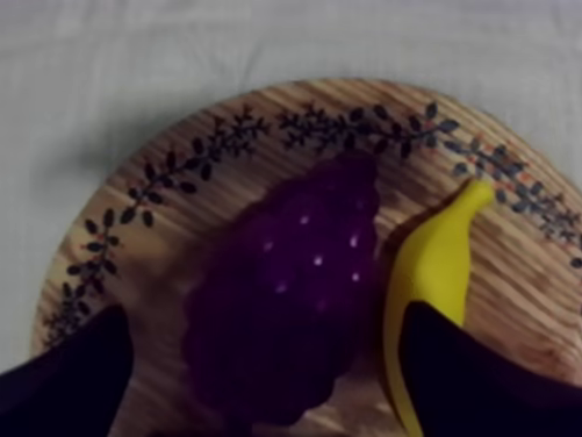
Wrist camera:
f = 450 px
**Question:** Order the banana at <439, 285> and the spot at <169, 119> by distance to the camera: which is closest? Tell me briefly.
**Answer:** Closer: the banana at <439, 285>

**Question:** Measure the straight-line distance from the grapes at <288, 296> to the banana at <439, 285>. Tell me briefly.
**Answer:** Close to 5.4 cm.

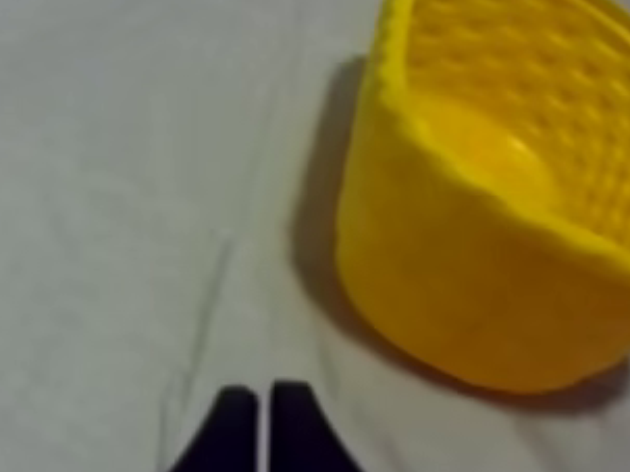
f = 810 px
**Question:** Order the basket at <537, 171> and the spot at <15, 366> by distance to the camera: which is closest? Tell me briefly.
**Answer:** Closer: the spot at <15, 366>

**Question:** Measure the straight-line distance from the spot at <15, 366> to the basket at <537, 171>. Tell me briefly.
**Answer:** Close to 31.2 cm.

